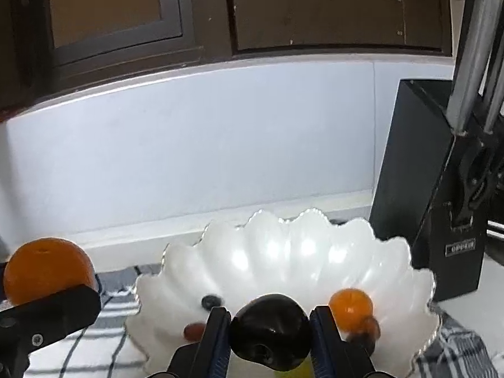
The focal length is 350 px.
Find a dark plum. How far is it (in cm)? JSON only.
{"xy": [272, 332], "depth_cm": 11.0}
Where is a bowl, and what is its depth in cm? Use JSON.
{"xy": [299, 250], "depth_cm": 41.6}
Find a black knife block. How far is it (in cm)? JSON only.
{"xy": [444, 196], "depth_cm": 30.1}
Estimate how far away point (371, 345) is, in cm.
28.6
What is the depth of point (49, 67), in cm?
45.5
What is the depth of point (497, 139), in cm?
23.9
